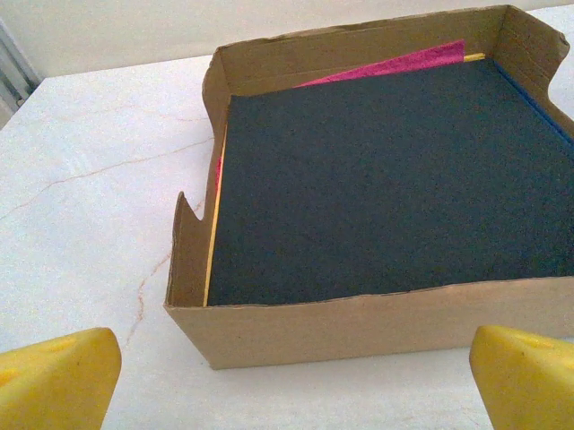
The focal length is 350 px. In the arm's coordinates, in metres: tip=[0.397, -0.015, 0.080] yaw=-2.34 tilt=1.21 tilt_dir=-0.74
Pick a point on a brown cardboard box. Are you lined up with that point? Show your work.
Brown cardboard box: at (236, 336)
Where the gripper would land if lowered vertically: (309, 413)
Error right in the image ≈ -0.023 m
Error up in the image ≈ 0.017 m
Image right, in the arm's axes = (cos(yaw), sin(yaw)) = (cos(-2.34), sin(-2.34)) = (-0.696, -0.718)
Image up, in the arm's axes = (-sin(yaw), cos(yaw)) = (0.718, -0.696)
Move = error right * image right + error up * image up = -0.023 * (-0.696, -0.718) + 0.017 * (0.718, -0.696) = (0.028, 0.005) m
New position = tip + move = (0.397, -0.015) + (0.028, 0.005) = (0.425, -0.010) m
Length of the move = sqrt(0.028^2 + 0.005^2) = 0.028 m
Lined up (within 0.02 m)? 0.028 >= 0.02, so no
